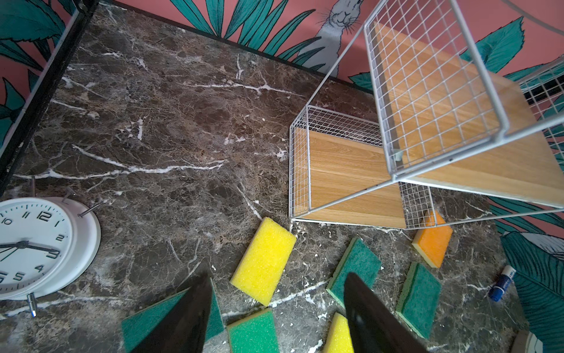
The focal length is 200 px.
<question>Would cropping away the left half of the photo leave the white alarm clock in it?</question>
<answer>no</answer>
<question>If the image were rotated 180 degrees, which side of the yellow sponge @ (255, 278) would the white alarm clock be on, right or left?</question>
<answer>right</answer>
